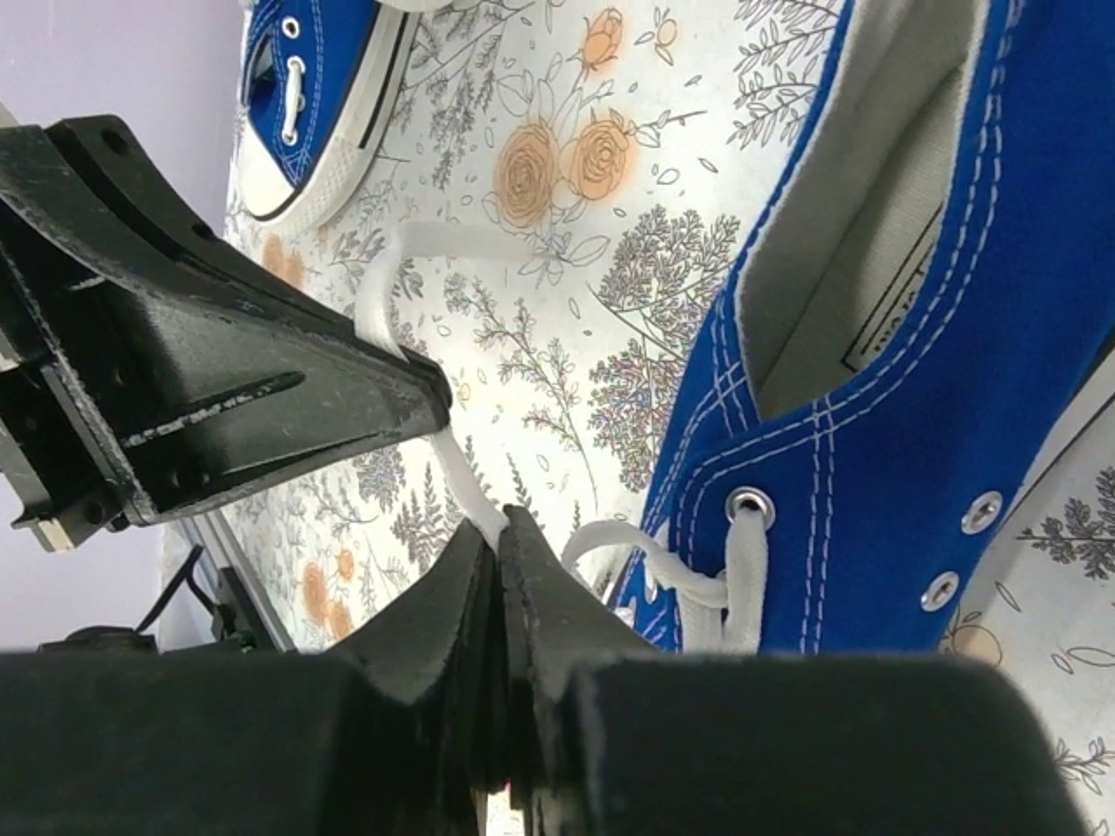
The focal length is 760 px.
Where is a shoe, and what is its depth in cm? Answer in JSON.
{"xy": [992, 248], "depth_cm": 10.6}
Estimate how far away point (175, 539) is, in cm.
76.4
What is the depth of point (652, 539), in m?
0.169
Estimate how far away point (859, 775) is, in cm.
3.0
